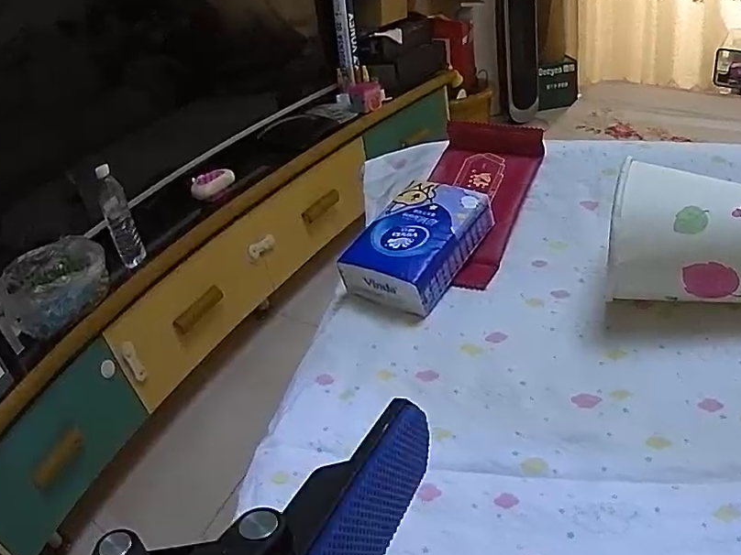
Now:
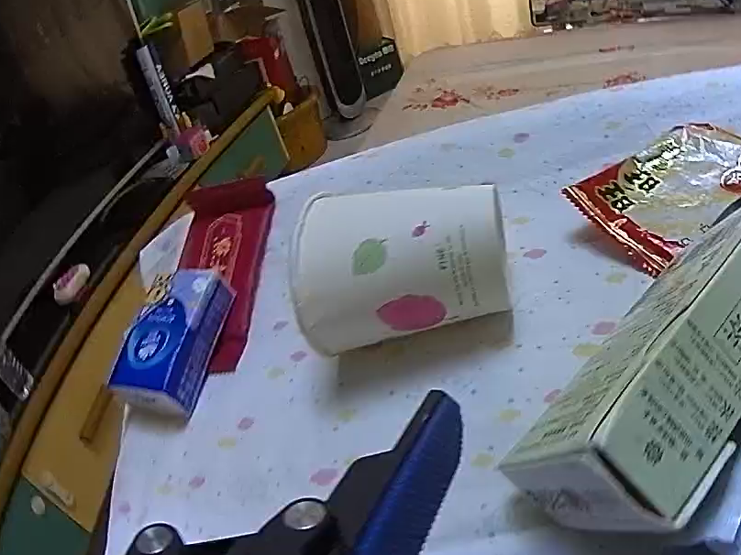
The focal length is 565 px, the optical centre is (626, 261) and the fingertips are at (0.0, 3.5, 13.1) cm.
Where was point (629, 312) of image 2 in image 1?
out of view
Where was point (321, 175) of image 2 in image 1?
[589, 148]
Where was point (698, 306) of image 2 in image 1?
out of view
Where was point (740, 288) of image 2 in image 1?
out of view
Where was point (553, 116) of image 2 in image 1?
out of view
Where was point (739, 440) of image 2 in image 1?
out of view
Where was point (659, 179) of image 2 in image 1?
out of view
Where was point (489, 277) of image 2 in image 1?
out of view
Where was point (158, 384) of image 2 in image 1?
[407, 275]
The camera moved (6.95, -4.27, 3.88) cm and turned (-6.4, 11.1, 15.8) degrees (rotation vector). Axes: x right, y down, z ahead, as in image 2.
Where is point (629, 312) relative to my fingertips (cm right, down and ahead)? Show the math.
In image 1: out of view, so can't triangulate
Depth ≈ 19.6 cm
Right of the camera = (x − centre x) × depth ÷ focal length = (629 − 626) × 19.6 ÷ 565 = 0.1 cm
Down from the camera = (y − centre y) × depth ÷ focal length = (312 − 261) × 19.6 ÷ 565 = 1.8 cm
From the fingertips = (right, down, depth) − fingertips = (0.1, 1.8, 19.6) − (0.0, 3.5, 13.1) = (0.1, -1.7, 6.5) cm
Between the fingers? no
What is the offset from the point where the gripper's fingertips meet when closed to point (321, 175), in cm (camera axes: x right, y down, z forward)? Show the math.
In image 1: (589, 148)
Lens distortion: too large to triangulate
Depth ≈ 30.1 cm
Right of the camera ≈ -18.3 cm
Down from the camera ≈ -5.2 cm
From the fingertips = (right, down, depth) − fingertips = (-18.3, -5.2, 30.1) − (0.0, 3.5, 13.1) = (-18.3, -8.7, 17.0) cm
Between the fingers? no
